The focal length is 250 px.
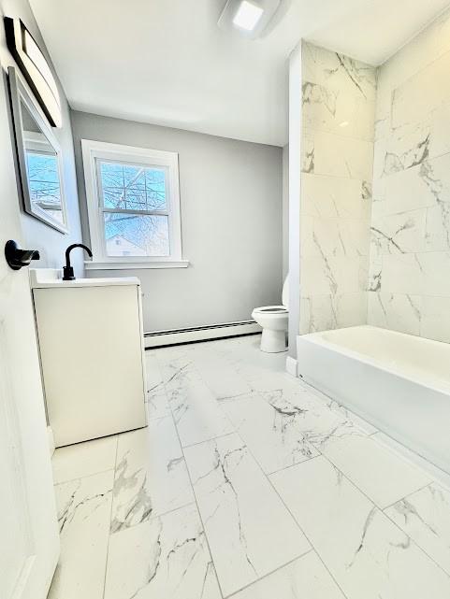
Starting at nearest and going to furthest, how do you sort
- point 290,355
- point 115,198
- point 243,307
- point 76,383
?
point 76,383
point 290,355
point 115,198
point 243,307

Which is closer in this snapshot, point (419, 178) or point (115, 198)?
point (419, 178)

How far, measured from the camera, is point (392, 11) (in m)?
1.47

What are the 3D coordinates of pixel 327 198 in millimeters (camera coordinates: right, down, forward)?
(759, -746, 1851)

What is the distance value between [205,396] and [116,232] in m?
1.85

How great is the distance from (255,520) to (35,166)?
1860 millimetres

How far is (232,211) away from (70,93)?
1726mm

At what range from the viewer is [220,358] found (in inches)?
92.7

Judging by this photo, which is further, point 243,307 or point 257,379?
point 243,307

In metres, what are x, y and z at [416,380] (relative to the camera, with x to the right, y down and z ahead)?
(0.86, 0.36, 1.12)

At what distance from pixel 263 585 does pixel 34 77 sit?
2195mm

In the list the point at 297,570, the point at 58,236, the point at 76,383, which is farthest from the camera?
the point at 58,236

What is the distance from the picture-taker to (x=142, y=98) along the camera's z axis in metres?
2.14

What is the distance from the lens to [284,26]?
154 cm

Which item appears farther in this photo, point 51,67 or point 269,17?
point 51,67

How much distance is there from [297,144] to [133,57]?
1.30m

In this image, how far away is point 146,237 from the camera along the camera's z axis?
264 centimetres

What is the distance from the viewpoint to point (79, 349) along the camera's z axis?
122cm

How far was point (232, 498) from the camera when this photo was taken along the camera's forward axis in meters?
0.93

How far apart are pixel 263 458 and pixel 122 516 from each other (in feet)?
1.93

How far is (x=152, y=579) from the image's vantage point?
0.70 meters

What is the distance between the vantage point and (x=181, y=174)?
2.65 m

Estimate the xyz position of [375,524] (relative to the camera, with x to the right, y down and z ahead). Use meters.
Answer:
(0.50, 0.74, 0.82)
